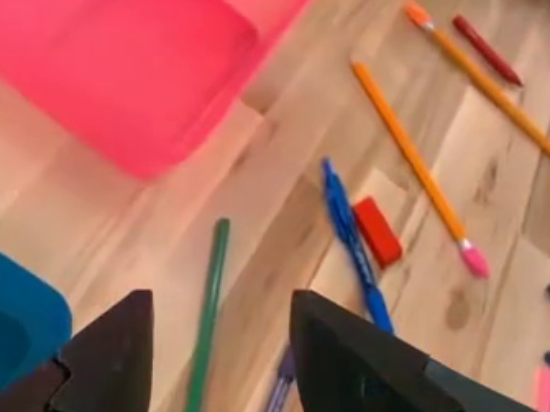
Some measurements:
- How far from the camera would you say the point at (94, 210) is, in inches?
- That's 12.0 inches.
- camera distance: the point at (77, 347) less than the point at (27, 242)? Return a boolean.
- True
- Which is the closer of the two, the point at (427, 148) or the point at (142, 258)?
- The closer one is the point at (142, 258).
